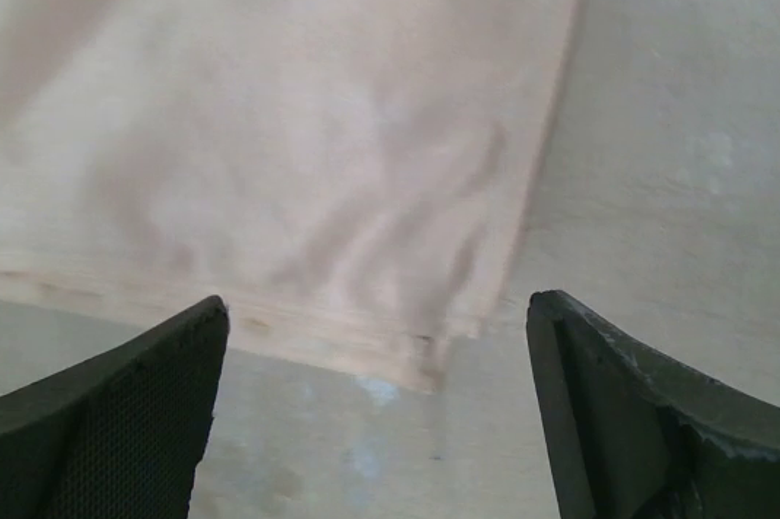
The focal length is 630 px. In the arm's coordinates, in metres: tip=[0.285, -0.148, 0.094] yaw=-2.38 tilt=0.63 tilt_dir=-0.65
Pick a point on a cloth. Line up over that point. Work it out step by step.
Cloth: pixel (194, 57)
Where the gripper would land: (425, 226)
Gap right in the picture: about -0.083 m
Gap up in the picture: about 0.060 m
Picture right, in the arm's axes = (cos(yaw), sin(yaw)) = (cos(-2.38), sin(-2.38)) = (-0.724, -0.690)
Picture up, in the arm's axes = (-sin(yaw), cos(yaw)) = (0.690, -0.724)
Move = gap right * picture right + gap up * picture up = -0.083 * (-0.724, -0.690) + 0.060 * (0.690, -0.724) = (0.101, 0.014) m
Target = tip + move = (0.285, -0.148) + (0.101, 0.014) = (0.386, -0.134) m
Length of the move = sqrt(0.101^2 + 0.014^2) = 0.102 m
Lined up before the move (within 0.02 m)? 0.102 >= 0.02, so no
